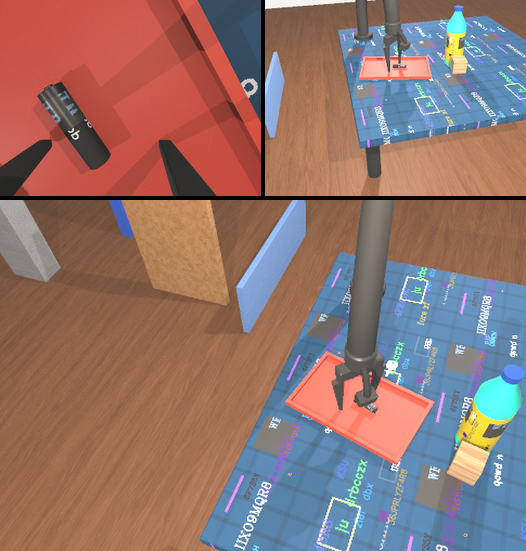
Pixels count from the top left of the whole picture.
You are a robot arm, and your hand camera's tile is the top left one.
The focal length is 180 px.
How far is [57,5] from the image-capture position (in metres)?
0.091

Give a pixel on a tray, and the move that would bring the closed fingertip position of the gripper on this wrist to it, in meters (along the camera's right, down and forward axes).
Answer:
(125, 96), offset (0.012, -0.028, -0.006)

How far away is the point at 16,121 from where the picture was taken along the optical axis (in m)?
0.108

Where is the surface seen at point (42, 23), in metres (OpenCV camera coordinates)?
(-0.046, -0.039, 0.094)

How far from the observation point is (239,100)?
91mm

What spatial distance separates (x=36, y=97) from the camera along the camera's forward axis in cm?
10.4

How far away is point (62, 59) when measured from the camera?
9.8 cm

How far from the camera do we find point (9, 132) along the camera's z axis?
110 mm

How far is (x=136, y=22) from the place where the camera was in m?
0.092

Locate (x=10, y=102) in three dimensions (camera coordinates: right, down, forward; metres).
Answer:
(-0.071, 0.003, 0.105)

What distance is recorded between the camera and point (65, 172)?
11.6cm

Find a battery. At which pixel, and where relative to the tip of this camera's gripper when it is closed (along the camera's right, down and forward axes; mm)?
[74, 125], offset (-14, -13, -15)
